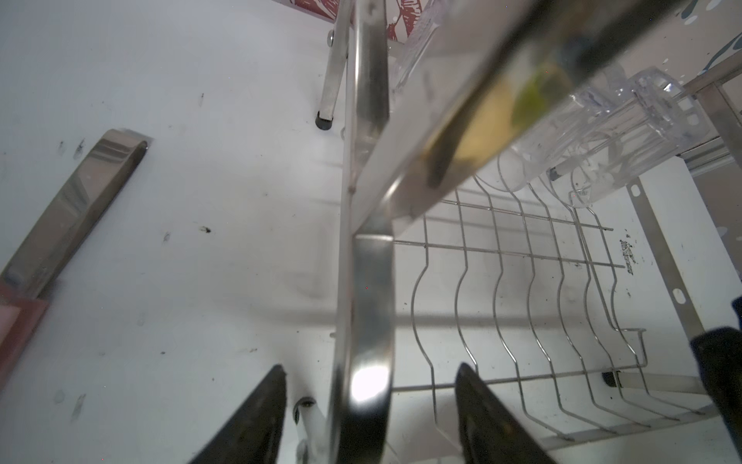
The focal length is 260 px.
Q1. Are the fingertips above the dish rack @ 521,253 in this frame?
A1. No.

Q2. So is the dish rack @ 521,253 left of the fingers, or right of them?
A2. Right.

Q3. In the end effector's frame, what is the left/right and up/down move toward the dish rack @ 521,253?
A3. 162 mm right and 58 mm down.

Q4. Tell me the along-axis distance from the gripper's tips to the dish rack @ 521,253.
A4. 168 mm.

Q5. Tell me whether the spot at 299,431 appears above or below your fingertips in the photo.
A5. Below.

